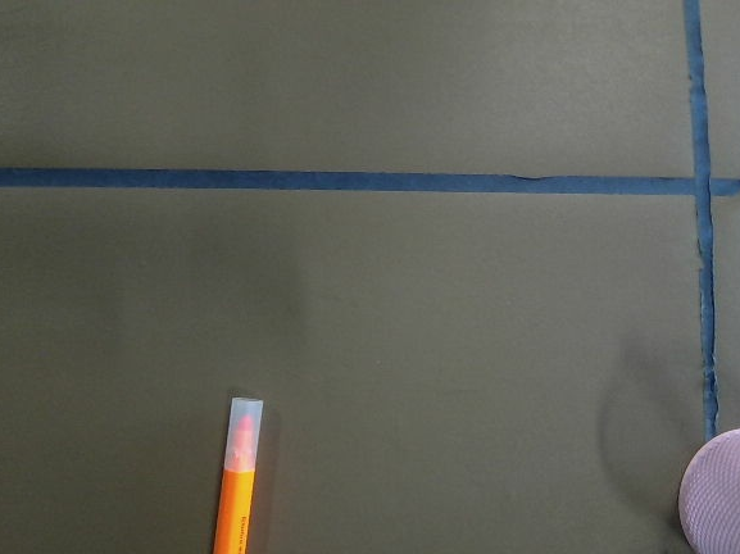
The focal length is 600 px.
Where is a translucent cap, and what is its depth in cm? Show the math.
Pixel: (246, 411)
Edge pixels: (238, 471), (247, 399)
Size in pixels = sqrt((247 - 238)^2 + (471 - 399)^2) = 73 px
Physical size ≈ 3.7 cm
Distance = focal length * physical size / size in pixels = 600 * 3.7 / 73 = 30.4 cm
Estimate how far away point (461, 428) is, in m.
0.322
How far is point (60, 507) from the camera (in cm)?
30.2
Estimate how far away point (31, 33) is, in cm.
31.6
